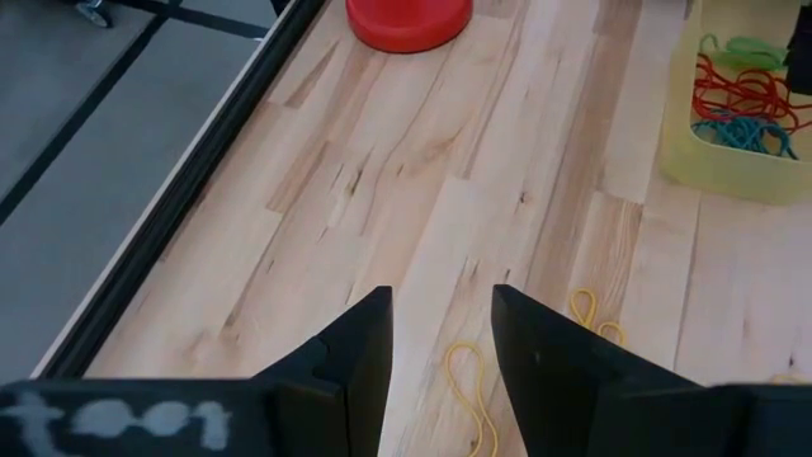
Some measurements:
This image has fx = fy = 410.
Which way, up or down in its own camera frame, should the end effector shift to point directly at the black frame rail? Answer in a sentence.
To be aimed dead at the black frame rail, I should move in my camera view down.
What is the depth value of the yellow translucent bin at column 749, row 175? Measure in meters. Answer in a sentence.
Looking through the camera, the yellow translucent bin is about 0.325 m away.
If you want to line up with the yellow translucent bin, is it a left or a right move? Answer in a sentence.
The lateral correction needed for the yellow translucent bin is to the right.
How far does the TCP still need to travel forward to reach the level of the black frame rail? Measure in meters. Answer in a sentence.
Only counting the approach direction, the black frame rail is forward of the fingertip plane by 0.198 m.
is the black frame rail left of the jaws
Reply YES or NO.
YES
